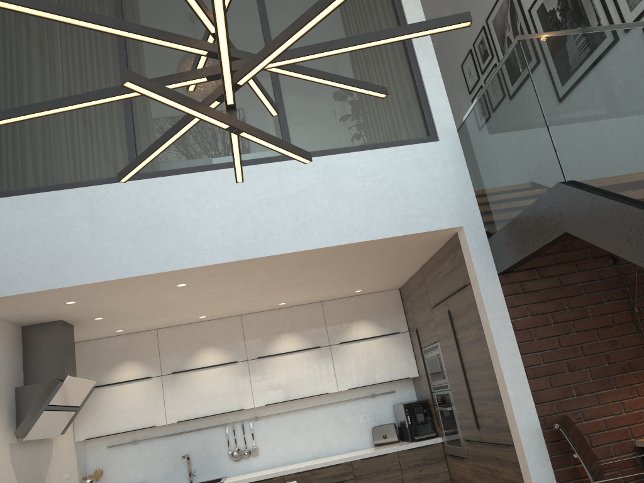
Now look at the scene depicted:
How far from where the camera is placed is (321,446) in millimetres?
5809

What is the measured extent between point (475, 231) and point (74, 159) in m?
2.96

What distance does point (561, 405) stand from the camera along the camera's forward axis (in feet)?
12.4

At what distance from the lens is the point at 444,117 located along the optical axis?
14.3 feet

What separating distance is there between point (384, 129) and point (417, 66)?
0.64 metres

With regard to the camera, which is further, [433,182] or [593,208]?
[433,182]

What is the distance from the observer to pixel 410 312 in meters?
5.79

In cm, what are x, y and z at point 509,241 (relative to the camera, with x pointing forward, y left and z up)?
(376, -126, 0)

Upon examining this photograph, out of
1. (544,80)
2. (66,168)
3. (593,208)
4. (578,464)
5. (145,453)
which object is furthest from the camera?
(145,453)

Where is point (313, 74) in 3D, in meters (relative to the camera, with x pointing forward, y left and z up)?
(1.51, 0.02, 0.45)

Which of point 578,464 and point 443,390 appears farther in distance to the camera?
point 443,390

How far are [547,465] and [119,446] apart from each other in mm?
4089

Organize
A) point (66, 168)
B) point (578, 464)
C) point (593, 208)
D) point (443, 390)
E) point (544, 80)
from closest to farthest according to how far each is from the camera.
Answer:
point (593, 208), point (544, 80), point (578, 464), point (66, 168), point (443, 390)

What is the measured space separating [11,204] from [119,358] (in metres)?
2.26

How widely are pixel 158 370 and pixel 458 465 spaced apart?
3.01 meters

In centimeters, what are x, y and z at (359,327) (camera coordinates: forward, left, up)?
(590, -40, -91)

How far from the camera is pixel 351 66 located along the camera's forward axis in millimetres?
4470

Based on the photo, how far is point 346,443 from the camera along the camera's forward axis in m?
5.84

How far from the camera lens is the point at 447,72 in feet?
23.9

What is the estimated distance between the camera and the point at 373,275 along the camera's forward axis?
5.15 metres

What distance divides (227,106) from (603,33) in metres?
2.14

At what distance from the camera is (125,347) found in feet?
18.4

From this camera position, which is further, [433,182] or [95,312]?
[95,312]
